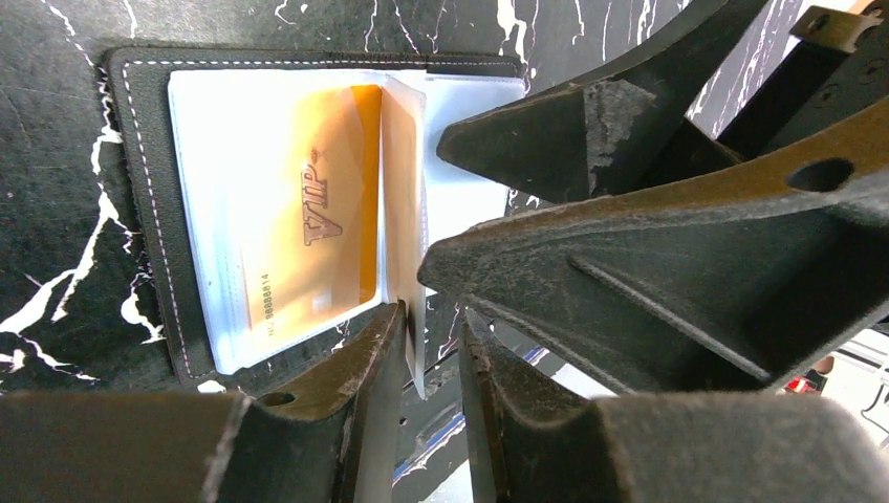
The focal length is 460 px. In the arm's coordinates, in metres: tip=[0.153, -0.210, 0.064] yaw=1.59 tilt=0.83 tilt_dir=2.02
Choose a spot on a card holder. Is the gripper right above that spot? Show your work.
Card holder: at (139, 67)
Going straight down, the gripper lands at: (356, 262)
Gap right in the image ≈ -0.050 m
Gap up in the image ≈ 0.075 m
Image right, in the arm's axes = (cos(yaw), sin(yaw)) = (cos(1.59), sin(1.59)) = (-0.019, 1.000)
Image up, in the arm's axes = (-sin(yaw), cos(yaw)) = (-1.000, -0.019)
Move = gap right × image right + gap up × image up = -0.050 × (-0.019, 1.000) + 0.075 × (-1.000, -0.019) = (-0.074, -0.051) m
Goal = tip + move = (0.153, -0.210) + (-0.074, -0.051) = (0.079, -0.261) m
Distance to move = √((-0.074)² + (-0.051)²) = 0.090 m
Lined up (within 0.02 m)? 0.090 ≥ 0.02, so no
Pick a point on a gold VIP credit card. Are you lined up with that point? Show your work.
Gold VIP credit card: at (309, 241)
Going straight down, the gripper lands at: (356, 262)
Gap right in the image ≈ -0.018 m
Gap up in the image ≈ 0.016 m
Image right, in the arm's axes = (cos(yaw), sin(yaw)) = (cos(1.59), sin(1.59)) = (-0.019, 1.000)
Image up, in the arm's axes = (-sin(yaw), cos(yaw)) = (-1.000, -0.019)
Move = gap right × image right + gap up × image up = -0.018 × (-0.019, 1.000) + 0.016 × (-1.000, -0.019) = (-0.016, -0.018) m
Goal = tip + move = (0.153, -0.210) + (-0.016, -0.018) = (0.137, -0.228) m
Distance to move = √((-0.016)² + (-0.018)²) = 0.024 m
Lined up (within 0.02 m)? 0.024 ≥ 0.02, so no
